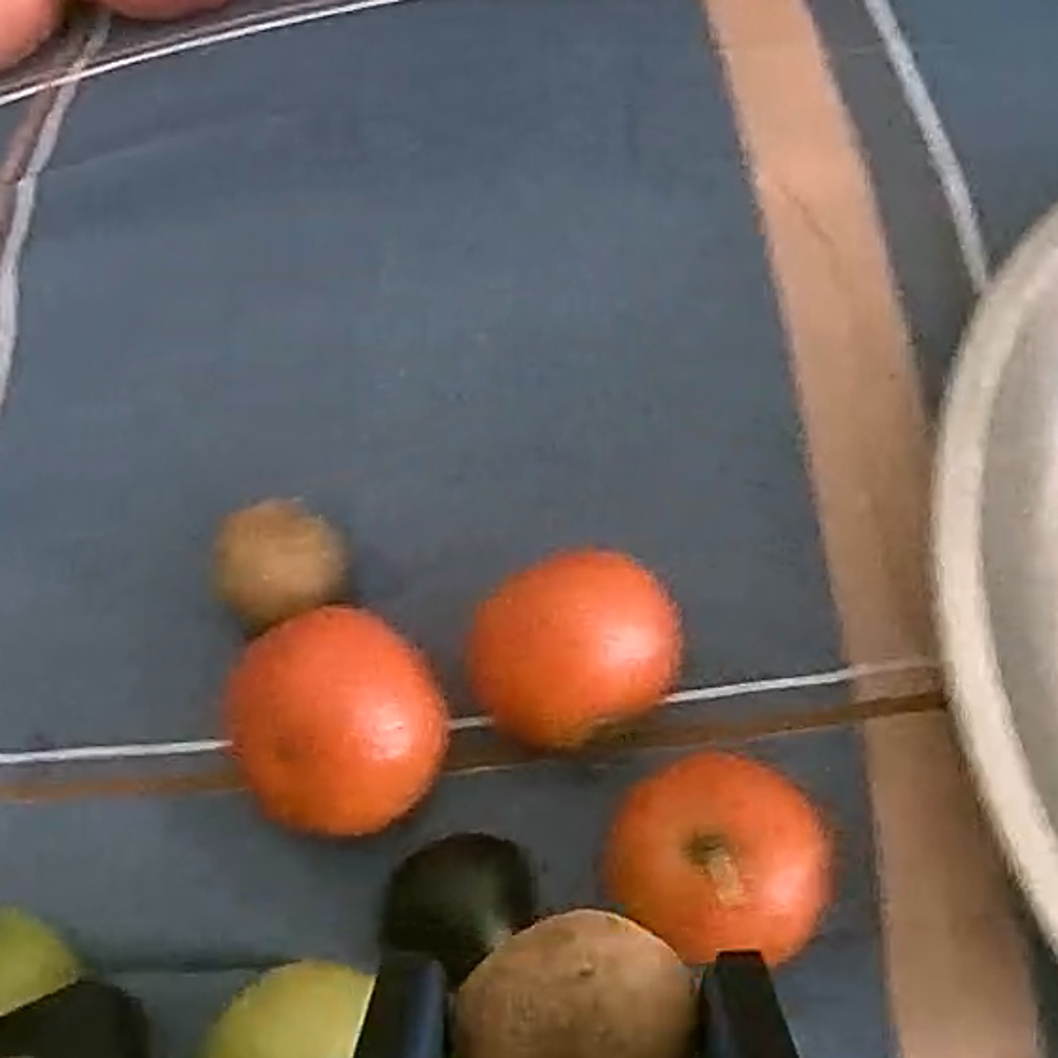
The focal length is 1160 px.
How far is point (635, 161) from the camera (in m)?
0.26
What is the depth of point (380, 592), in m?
0.23
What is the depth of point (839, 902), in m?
0.20
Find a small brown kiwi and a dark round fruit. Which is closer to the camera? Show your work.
Small brown kiwi: pixel (278, 558), depth ≈ 21.4 cm
Dark round fruit: pixel (458, 894), depth ≈ 18.9 cm
Depths: 18.9 < 21.4
Answer: dark round fruit
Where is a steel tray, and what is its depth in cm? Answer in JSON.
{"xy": [1057, 378], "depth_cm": 21.0}
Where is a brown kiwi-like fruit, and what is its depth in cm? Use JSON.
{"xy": [573, 1024], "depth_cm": 11.2}
